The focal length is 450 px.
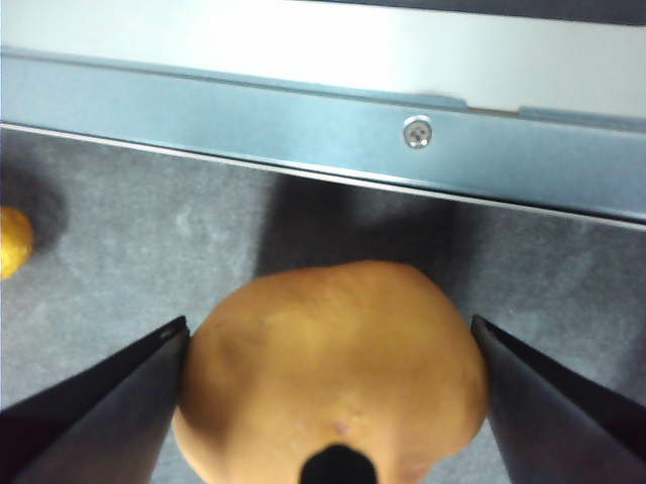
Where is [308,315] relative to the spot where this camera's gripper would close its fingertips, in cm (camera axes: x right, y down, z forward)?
(-0.5, -0.9, -3.0)

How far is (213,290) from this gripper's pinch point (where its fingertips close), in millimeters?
53

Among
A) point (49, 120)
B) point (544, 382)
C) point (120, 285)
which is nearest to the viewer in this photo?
point (544, 382)

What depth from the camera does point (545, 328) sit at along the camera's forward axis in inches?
5.58

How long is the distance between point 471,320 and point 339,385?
0.06 meters

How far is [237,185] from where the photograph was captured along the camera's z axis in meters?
0.16

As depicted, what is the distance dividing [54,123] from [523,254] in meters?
0.14

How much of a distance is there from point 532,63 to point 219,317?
92mm

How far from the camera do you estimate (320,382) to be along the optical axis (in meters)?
0.10

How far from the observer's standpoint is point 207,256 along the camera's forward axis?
0.538ft

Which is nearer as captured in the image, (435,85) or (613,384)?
(435,85)

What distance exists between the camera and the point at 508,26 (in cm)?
9.7

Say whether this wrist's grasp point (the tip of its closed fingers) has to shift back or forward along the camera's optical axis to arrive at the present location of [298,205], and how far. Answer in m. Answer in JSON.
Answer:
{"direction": "forward", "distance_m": 0.021}

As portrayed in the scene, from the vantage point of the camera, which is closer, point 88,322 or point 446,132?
point 446,132

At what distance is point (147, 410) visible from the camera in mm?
104

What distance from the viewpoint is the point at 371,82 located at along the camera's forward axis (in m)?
0.10

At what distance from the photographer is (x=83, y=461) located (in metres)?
0.08

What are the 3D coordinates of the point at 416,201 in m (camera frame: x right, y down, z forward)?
(0.027, -0.013, 0.146)

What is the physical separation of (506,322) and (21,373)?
0.19 meters

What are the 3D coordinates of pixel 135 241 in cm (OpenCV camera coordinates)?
(-7.3, 0.0, 17.0)

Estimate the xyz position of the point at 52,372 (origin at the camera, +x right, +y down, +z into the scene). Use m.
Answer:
(-0.113, 0.054, 0.185)

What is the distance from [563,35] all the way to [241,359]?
0.10 metres

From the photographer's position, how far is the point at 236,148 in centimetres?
11.0

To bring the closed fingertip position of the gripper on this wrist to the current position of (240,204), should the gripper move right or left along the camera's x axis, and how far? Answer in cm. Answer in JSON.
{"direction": "left", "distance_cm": 3.1}

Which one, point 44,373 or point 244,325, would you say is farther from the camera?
point 44,373

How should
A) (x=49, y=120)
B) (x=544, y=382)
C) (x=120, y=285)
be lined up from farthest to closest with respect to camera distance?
(x=120, y=285), (x=49, y=120), (x=544, y=382)
